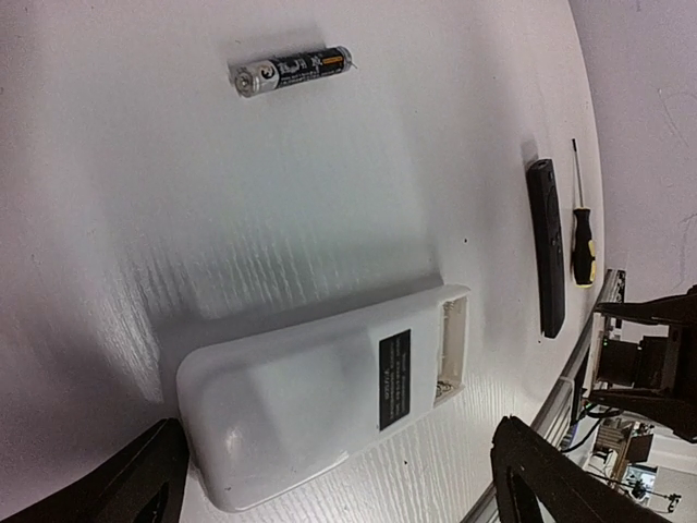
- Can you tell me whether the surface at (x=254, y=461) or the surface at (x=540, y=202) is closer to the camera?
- the surface at (x=254, y=461)
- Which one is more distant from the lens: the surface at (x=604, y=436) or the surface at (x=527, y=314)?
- the surface at (x=604, y=436)
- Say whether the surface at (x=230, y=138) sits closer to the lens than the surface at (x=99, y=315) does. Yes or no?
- no
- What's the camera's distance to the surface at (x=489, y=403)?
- approximately 23.0 centimetres
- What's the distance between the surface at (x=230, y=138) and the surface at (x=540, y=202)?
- approximately 23.0 centimetres
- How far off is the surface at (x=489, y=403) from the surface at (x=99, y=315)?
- approximately 23.9 centimetres
